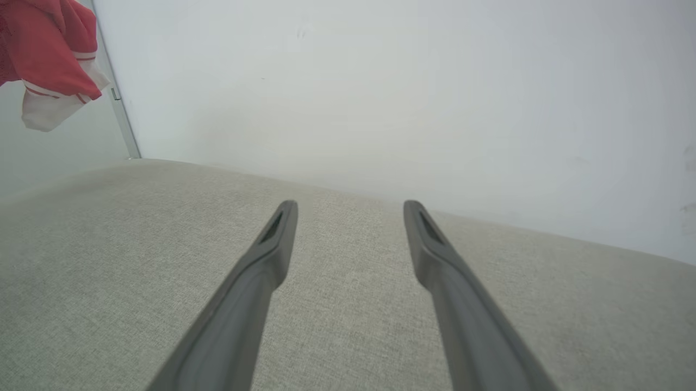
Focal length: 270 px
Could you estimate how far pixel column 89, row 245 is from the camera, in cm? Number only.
28.5
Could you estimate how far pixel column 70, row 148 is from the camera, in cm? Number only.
70.5
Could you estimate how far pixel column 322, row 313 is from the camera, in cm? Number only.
22.2
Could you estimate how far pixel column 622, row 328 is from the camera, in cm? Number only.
21.9
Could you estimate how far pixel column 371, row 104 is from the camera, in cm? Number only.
54.1
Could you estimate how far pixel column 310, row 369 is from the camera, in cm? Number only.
18.2
